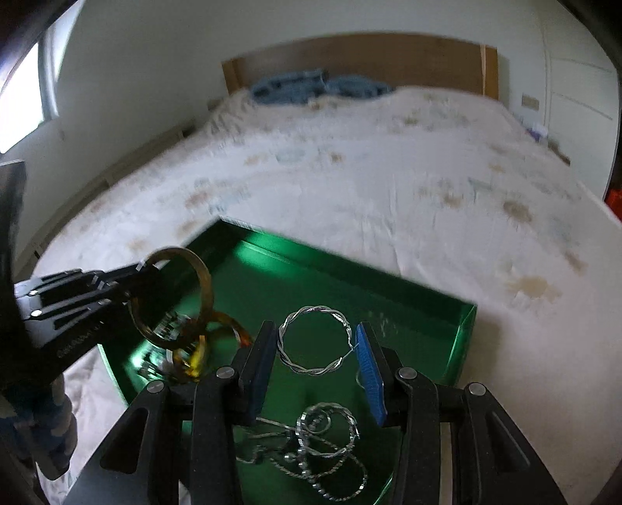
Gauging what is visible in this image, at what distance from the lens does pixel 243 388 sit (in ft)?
0.23

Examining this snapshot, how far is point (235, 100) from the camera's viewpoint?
1.13m

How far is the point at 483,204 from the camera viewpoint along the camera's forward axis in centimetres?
28.4

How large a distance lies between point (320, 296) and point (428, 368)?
0.377ft

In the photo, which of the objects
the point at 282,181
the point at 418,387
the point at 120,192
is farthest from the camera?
the point at 120,192

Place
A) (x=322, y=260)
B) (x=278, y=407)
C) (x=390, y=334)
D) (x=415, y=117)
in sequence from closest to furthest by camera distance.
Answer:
1. (x=278, y=407)
2. (x=390, y=334)
3. (x=322, y=260)
4. (x=415, y=117)

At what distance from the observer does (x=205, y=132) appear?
3.448 ft

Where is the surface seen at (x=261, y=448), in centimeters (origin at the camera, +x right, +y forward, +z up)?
(-3.8, 12.6, -12.5)

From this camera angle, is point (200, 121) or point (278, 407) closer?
point (278, 407)

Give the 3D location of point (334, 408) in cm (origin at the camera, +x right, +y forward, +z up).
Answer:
(1.3, 14.4, -9.9)

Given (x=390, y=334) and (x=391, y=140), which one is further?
(x=391, y=140)

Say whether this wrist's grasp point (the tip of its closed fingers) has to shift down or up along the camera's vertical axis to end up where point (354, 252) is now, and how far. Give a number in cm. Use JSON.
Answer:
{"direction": "up", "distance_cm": 4.9}

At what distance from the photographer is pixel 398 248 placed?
244 mm

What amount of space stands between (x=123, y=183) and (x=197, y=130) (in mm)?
1336

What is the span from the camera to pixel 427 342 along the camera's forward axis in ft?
0.56

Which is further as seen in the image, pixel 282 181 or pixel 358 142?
pixel 358 142

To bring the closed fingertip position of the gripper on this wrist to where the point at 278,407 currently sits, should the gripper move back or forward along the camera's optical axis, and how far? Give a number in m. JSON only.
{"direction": "forward", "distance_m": 0.022}

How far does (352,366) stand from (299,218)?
0.20 m

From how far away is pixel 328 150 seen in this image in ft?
1.68

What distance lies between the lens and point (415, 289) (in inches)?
7.02

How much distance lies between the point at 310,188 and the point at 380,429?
1.118 ft

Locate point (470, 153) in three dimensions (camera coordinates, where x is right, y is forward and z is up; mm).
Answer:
(362, 436, 263)

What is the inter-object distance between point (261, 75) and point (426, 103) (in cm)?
111.5

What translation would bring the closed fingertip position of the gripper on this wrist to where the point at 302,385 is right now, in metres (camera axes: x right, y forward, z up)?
(-0.012, 0.034, -0.054)

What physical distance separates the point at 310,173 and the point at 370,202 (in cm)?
15.5

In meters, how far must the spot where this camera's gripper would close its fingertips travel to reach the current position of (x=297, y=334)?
0.07

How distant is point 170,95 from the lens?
1.27m
